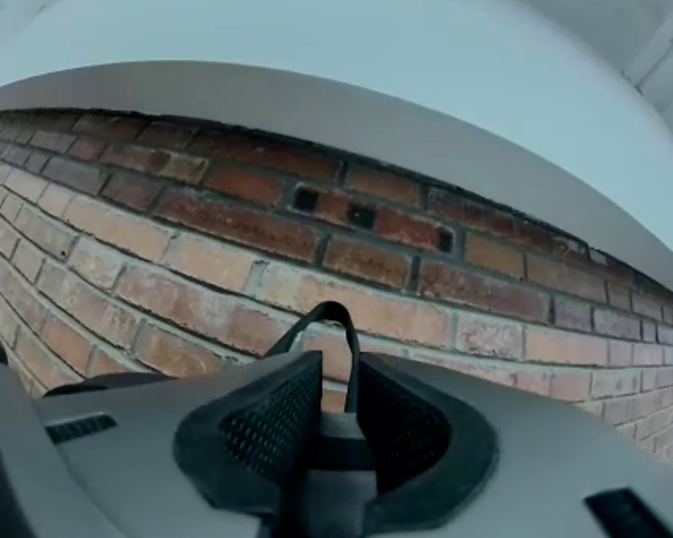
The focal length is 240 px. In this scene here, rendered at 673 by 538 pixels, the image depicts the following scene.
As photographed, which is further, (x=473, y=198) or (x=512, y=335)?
(x=473, y=198)

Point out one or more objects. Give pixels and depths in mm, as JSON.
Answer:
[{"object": "webbing", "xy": [335, 313], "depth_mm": 275}]

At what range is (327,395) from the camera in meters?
0.253

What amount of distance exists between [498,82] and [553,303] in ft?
1.111

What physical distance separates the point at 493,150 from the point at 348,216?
0.189 metres

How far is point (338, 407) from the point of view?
25.0 cm

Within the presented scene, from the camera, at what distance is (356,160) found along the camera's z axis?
0.328m

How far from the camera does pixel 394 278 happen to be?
0.291 m

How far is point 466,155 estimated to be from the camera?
0.225 metres

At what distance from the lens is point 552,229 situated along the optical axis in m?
0.332

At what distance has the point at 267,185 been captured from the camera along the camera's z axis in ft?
1.006

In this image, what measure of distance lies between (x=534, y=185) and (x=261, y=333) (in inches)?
14.43

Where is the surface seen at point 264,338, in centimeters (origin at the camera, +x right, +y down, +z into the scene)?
(-7.9, 7.8, 26.2)

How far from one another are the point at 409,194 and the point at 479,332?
8.26 inches

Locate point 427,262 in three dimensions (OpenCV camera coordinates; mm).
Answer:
(117, -7, 300)

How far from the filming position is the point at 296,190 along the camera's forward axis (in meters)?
0.308

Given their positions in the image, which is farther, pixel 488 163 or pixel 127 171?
pixel 127 171

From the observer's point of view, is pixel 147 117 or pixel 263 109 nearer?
pixel 263 109
